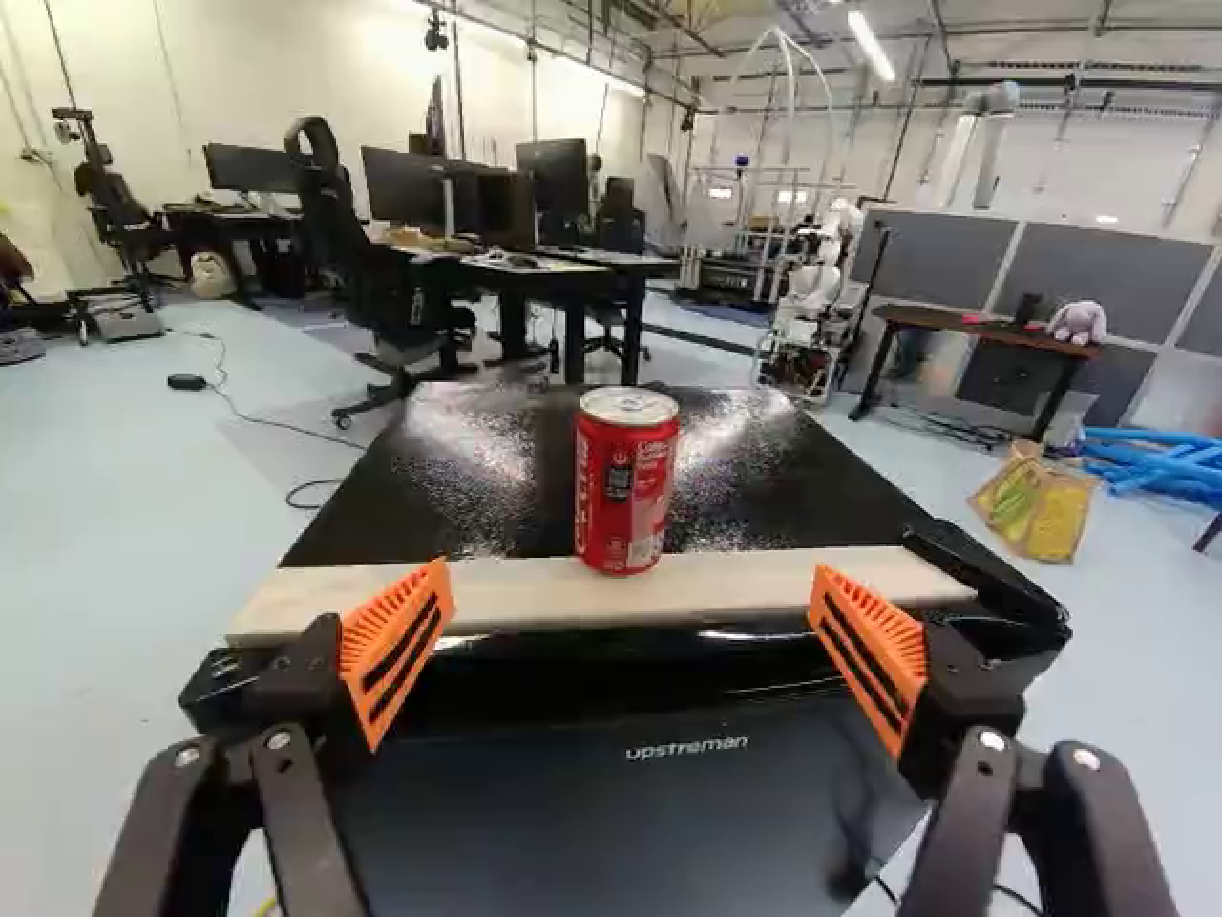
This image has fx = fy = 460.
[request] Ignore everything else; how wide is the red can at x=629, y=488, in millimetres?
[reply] 56 mm
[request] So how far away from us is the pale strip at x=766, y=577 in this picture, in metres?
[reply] 0.296 m
